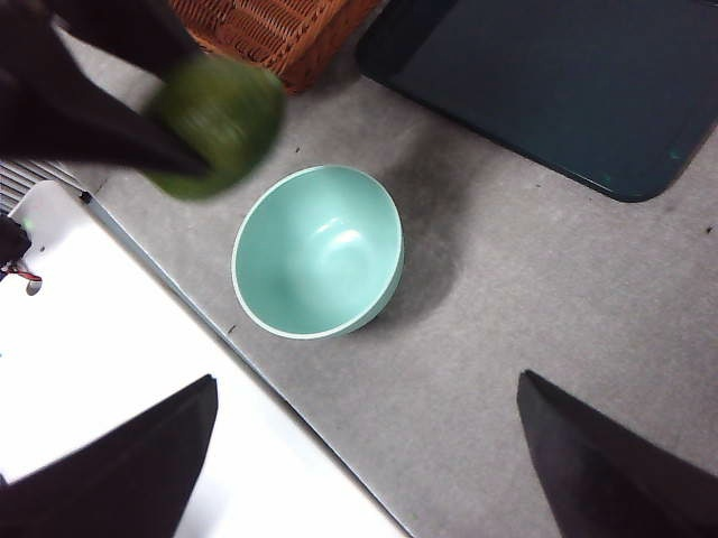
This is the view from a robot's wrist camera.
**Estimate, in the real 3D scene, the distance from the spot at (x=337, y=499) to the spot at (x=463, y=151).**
Close to 25.7 cm.

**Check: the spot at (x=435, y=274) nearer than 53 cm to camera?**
yes

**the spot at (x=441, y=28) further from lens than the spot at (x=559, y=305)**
yes

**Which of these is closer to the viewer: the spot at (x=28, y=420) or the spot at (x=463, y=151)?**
The spot at (x=463, y=151) is nearer the lens.

